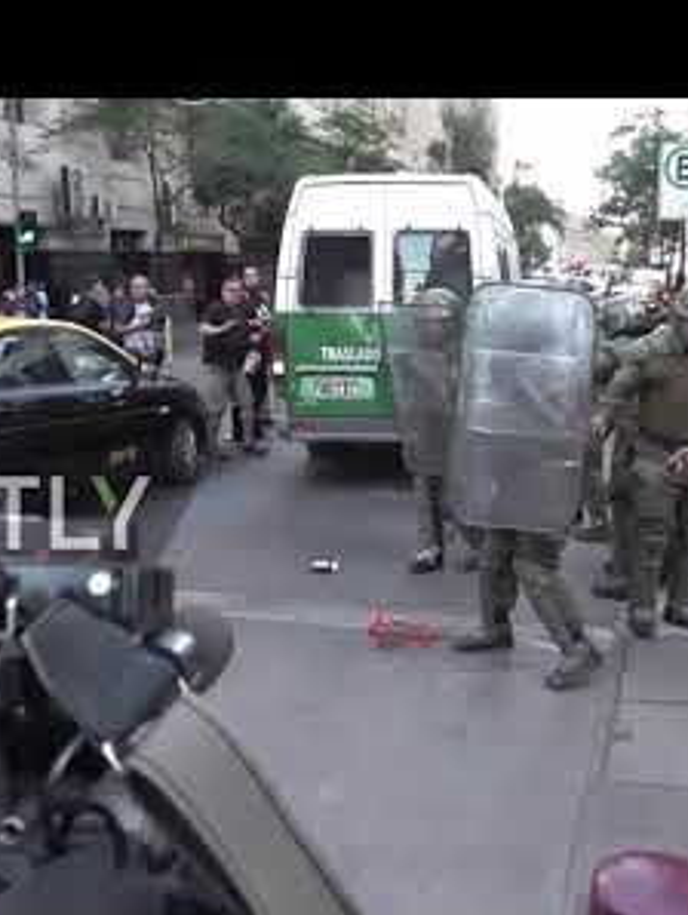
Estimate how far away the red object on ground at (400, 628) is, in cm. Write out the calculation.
Edges: (368, 619), (440, 640)
Actual size ≈ 37.6 cm
Size in the image = √((440 − 368)² + (640 − 619)²) = 75 px
Focal length ≈ 1190 px
Depth = focal length × actual size ÷ size in the image = 1190 × 37.6 ÷ 75 = 596.6 cm
